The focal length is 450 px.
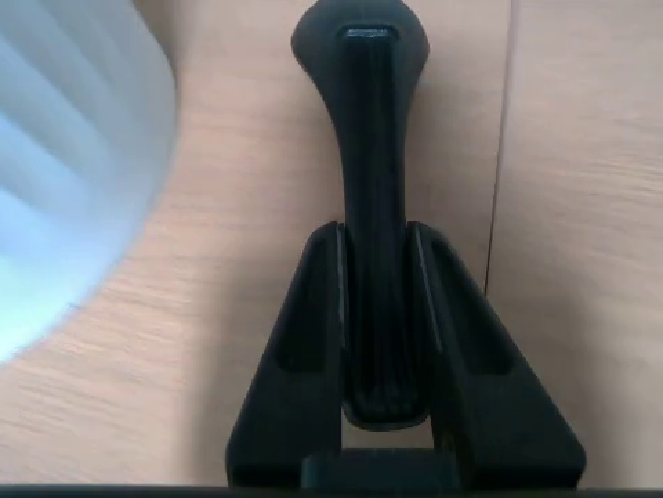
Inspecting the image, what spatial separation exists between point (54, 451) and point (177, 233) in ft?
0.291

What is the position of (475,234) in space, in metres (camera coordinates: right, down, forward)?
(0.053, -0.005, 0.165)

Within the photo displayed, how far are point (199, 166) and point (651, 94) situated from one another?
181 millimetres

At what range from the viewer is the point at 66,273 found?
155 mm

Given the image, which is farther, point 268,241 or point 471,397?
point 268,241

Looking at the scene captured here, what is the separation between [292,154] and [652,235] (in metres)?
0.135

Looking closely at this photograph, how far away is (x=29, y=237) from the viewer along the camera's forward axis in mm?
136

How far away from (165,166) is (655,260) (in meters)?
0.184

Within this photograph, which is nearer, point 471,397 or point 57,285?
point 471,397

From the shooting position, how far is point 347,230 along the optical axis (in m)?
0.122

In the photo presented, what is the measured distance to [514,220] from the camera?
16.5 cm

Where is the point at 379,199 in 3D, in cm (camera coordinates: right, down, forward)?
(1.3, -1.3, 11.9)

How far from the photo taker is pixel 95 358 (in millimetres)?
165

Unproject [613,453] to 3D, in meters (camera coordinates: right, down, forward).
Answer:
(0.088, 0.063, 0.137)

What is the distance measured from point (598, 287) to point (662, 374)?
0.032 metres

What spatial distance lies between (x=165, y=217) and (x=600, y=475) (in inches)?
6.93

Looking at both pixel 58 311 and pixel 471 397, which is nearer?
pixel 471 397

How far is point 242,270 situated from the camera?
170mm

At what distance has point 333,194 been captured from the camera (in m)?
0.173

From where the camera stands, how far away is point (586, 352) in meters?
0.144

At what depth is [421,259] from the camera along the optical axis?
0.113 meters
